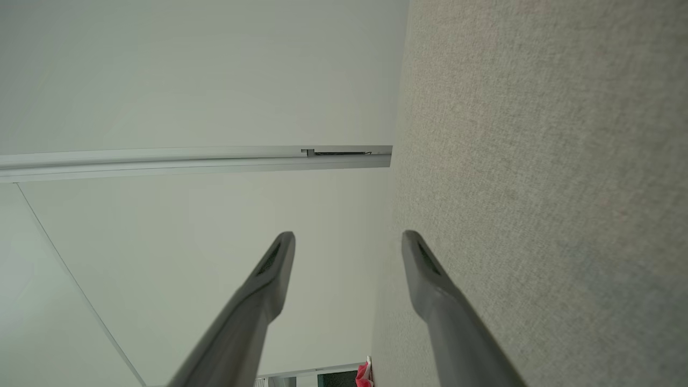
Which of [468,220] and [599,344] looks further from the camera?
[468,220]

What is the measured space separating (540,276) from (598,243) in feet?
0.113

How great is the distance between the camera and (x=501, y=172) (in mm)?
162

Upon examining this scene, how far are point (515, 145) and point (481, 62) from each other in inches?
2.97

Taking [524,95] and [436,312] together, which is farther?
[524,95]

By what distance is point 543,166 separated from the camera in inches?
5.19

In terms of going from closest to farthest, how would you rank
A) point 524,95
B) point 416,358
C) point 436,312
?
point 436,312, point 524,95, point 416,358

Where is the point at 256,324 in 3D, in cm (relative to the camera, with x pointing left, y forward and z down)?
(2.3, 6.8, 2.8)

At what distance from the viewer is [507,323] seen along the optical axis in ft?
0.508

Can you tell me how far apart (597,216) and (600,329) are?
0.047 m

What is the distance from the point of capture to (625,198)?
9.5 centimetres

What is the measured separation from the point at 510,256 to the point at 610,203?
6.1cm

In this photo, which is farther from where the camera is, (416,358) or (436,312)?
(416,358)

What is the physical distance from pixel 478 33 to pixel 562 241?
0.523ft

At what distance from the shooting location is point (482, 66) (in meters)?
0.182

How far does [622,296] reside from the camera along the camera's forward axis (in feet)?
0.315

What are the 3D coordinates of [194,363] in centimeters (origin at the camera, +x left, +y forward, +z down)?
(3.1, 5.4, 3.1)

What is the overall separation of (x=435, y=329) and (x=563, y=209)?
0.097 meters

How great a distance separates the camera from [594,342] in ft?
0.349

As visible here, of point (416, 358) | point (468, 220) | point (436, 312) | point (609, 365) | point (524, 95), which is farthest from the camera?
point (416, 358)

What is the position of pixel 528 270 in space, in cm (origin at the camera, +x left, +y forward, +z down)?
(-10.0, 14.1, 2.9)

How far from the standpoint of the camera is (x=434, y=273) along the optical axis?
8.2cm

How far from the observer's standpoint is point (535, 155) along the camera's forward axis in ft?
0.448
